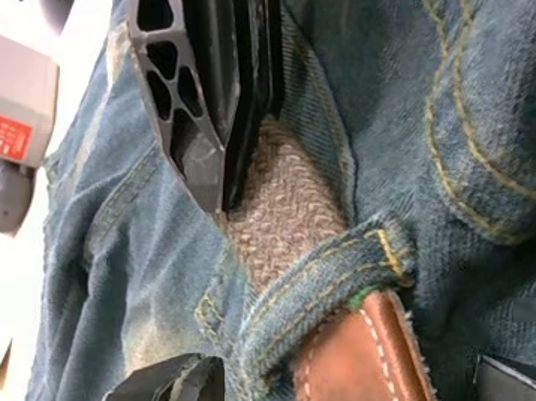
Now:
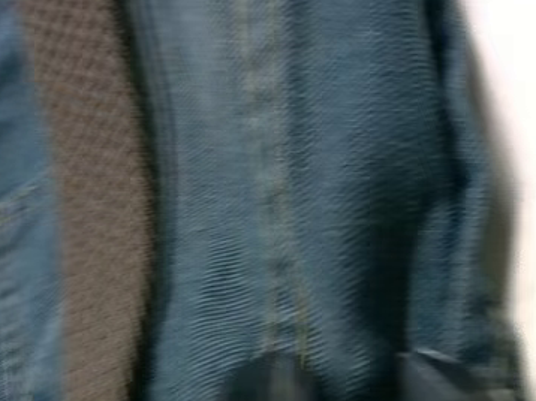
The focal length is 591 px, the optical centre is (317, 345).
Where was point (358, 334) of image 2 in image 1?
out of view
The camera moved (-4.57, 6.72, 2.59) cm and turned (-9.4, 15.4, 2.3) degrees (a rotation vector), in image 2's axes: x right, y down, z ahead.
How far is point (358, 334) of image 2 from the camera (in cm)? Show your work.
Match in image 1: out of view, so can't triangulate
Depth by eye ~ 9.6 cm
